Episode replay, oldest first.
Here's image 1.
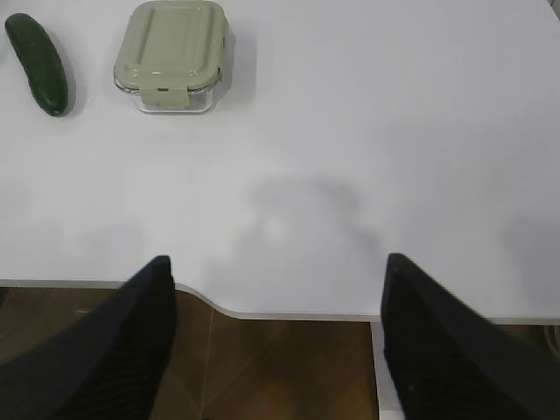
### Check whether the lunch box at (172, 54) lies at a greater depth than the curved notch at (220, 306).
Yep.

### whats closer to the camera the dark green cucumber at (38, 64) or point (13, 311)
The dark green cucumber at (38, 64) sits closer.

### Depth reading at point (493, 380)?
Roughly 2.6 inches from the viewpoint.

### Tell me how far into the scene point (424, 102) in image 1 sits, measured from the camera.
I'd say 18.7 inches.

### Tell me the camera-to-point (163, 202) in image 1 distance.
It's about 15.8 inches away.

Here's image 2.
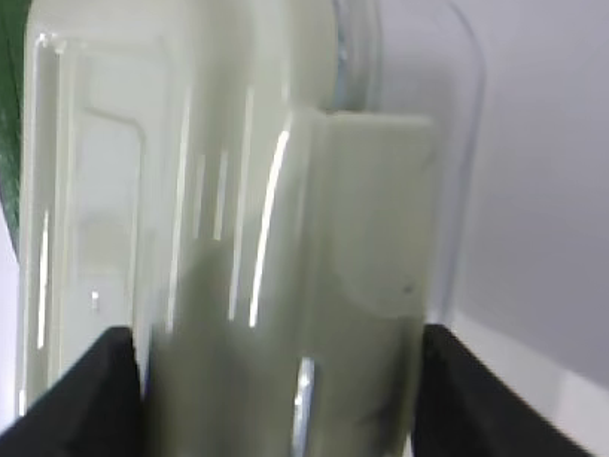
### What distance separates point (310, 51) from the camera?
Somewhere near 3.7 inches.

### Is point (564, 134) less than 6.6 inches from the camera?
Yep.

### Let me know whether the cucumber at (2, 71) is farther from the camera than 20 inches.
Nope.

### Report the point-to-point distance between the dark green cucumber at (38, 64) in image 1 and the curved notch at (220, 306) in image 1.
Roughly 12.9 inches in a straight line.

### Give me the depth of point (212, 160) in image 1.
16.9 inches, roughly.

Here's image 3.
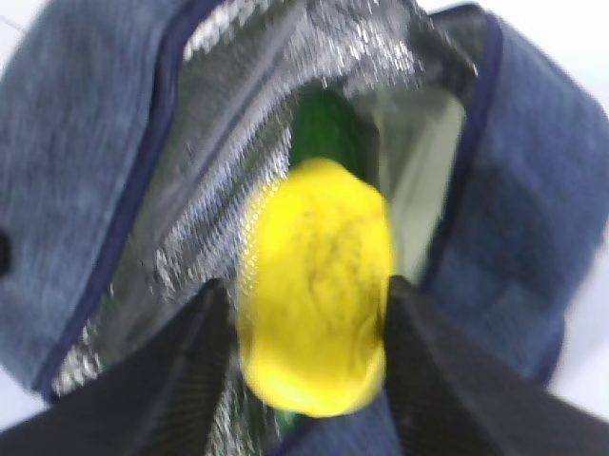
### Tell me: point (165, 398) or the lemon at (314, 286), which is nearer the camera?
Looks like point (165, 398).

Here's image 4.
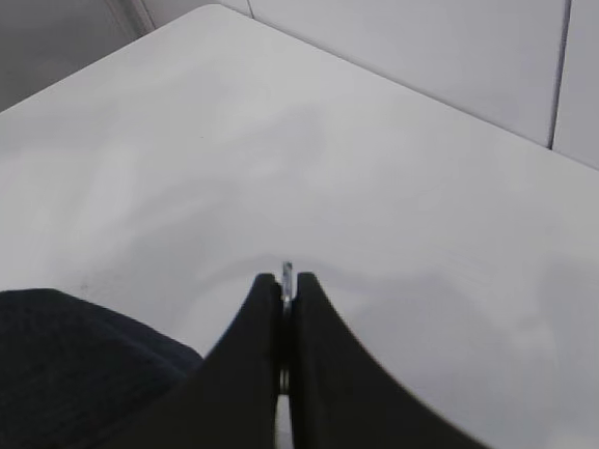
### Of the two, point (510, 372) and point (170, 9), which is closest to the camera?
Looks like point (510, 372).

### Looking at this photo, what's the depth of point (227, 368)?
Somewhere near 3.2 inches.

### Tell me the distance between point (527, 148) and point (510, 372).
Roughly 6.7 inches.

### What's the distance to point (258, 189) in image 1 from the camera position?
Roughly 16.1 inches from the viewpoint.

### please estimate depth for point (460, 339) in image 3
3.5 inches, roughly.

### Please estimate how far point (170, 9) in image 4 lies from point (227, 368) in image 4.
I get 33.5 inches.

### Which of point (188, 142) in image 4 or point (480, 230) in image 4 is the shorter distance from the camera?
It's point (480, 230) in image 4.

